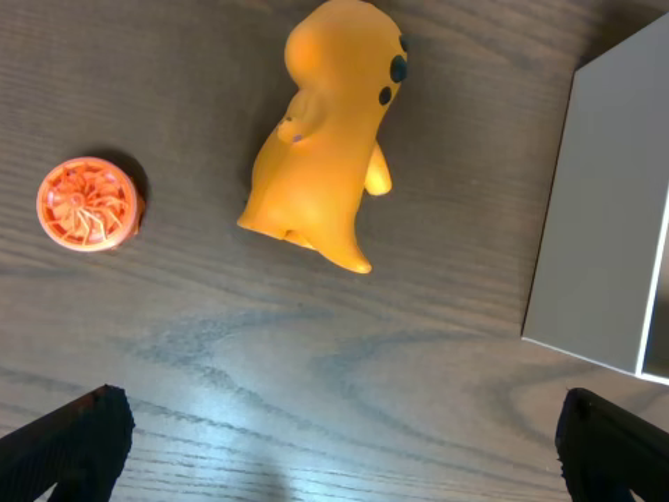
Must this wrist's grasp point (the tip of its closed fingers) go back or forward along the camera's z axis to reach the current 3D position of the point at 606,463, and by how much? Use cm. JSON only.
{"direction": "back", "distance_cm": 1.8}

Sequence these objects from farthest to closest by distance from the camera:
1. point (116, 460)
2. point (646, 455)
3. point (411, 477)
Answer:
point (411, 477) > point (116, 460) > point (646, 455)

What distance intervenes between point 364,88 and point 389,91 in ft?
0.053

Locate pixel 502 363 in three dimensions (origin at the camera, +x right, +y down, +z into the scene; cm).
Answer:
(11.2, 7.5, 29.9)

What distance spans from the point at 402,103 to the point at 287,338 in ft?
0.548

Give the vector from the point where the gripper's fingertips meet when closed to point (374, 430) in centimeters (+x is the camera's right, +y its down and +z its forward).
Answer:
(2.5, 8.1, 19.4)

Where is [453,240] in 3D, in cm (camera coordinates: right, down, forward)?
(7.8, -0.7, 29.6)

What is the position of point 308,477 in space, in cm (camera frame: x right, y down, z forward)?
(-1.6, 14.3, 28.5)

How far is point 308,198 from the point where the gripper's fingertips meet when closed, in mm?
141

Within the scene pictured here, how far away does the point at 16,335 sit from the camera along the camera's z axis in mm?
266

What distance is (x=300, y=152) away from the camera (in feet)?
0.715

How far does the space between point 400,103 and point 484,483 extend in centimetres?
25.6

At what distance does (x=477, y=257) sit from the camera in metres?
0.298

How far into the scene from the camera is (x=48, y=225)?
9.64 inches

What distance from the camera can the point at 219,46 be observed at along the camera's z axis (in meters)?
0.280

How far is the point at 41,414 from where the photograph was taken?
0.876 feet

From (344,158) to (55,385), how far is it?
0.217 meters

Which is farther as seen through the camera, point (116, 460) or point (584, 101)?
point (584, 101)

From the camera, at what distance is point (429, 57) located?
0.970 ft

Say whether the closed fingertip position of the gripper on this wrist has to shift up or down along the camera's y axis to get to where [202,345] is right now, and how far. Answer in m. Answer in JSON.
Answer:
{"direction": "down", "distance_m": 0.024}

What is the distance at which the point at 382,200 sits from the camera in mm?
291

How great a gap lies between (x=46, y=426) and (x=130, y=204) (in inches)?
7.68

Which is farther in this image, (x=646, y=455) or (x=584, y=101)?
(x=584, y=101)

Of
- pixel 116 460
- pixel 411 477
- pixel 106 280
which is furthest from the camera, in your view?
pixel 411 477

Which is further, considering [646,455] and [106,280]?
[106,280]

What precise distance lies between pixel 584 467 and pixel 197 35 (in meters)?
0.292

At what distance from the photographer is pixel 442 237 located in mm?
296
